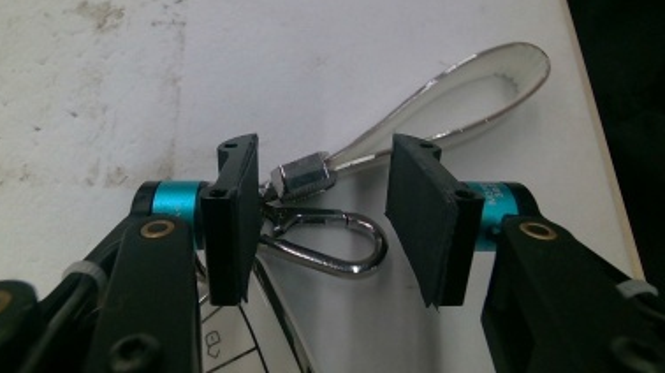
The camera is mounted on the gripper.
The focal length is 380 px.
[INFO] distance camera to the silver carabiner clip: 118 millimeters.
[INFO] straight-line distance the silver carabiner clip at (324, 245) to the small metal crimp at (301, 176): 22 millimeters.
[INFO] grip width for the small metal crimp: 11 millimeters.
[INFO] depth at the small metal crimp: 119 millimeters.
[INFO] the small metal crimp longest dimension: 18 millimeters.
